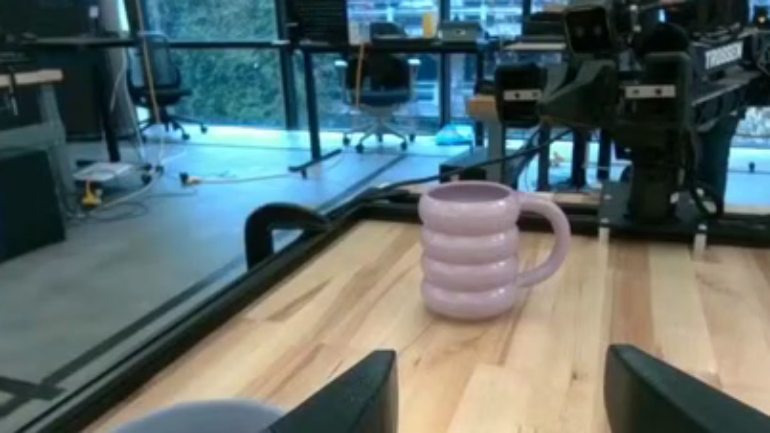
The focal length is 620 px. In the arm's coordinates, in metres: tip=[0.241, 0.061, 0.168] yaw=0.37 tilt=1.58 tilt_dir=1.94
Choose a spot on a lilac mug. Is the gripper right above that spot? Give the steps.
Lilac mug: at (475, 280)
Where the gripper would land: below the picture
Error right in the picture ~ 0.018 m
Error up in the picture ~ 0.393 m
Picture right, in the arm's axes = (cos(yaw), sin(yaw)) = (cos(0.37), sin(0.37)) = (0.932, 0.362)
Picture up, in the arm's axes = (-sin(yaw), cos(yaw)) = (-0.362, 0.932)
Move = error right * picture right + error up * picture up = 0.018 * (0.932, 0.362) + 0.393 * (-0.362, 0.932) = (-0.125, 0.373) m
New position = tip + move = (0.241, 0.061) + (-0.125, 0.373) = (0.116, 0.434) m
Distance to move = sqrt((-0.125)**2 + 0.373**2) = 0.393 m
Lined up (within 0.02 m)? 0.393 >= 0.02, so no
